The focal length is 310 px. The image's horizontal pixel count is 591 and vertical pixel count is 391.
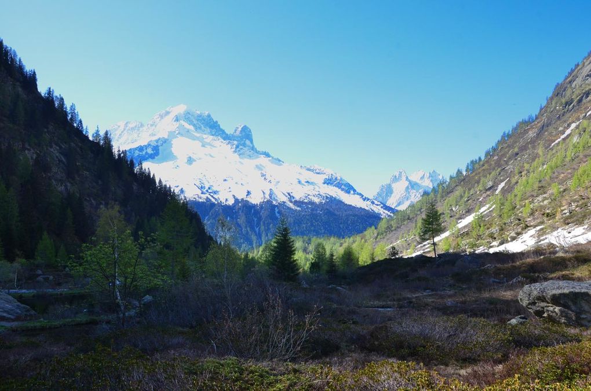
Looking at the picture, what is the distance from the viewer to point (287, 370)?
5.91 metres

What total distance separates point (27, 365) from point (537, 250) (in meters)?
38.4

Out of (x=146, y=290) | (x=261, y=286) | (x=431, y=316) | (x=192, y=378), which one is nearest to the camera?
(x=192, y=378)

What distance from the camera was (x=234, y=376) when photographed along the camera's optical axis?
5.19 metres

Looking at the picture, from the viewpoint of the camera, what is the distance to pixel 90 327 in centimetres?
1723

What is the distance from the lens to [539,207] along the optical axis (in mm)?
67375

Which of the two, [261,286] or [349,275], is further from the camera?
[349,275]

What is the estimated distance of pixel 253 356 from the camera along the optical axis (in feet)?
23.7

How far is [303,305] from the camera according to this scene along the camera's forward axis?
15766mm

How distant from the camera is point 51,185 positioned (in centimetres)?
6034

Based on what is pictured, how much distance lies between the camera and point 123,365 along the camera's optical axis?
566cm

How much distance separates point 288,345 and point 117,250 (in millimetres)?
14057

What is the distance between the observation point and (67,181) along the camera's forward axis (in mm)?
70188

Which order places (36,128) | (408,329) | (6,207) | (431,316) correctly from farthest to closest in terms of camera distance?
(36,128), (6,207), (431,316), (408,329)

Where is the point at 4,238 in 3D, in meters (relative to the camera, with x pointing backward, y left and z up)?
(-45.09, 42.96, -6.28)

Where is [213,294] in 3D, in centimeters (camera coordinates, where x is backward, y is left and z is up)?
(-1587, 426, -513)

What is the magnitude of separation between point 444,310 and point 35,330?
72.6 feet

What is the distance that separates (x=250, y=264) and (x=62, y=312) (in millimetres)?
45482

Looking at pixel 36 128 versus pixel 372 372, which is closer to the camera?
pixel 372 372

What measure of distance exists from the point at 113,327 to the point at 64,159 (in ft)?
252

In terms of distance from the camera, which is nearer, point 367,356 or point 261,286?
point 367,356

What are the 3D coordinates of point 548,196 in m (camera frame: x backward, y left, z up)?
(-73.88, -61.28, -0.21)

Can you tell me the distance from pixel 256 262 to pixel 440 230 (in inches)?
1575
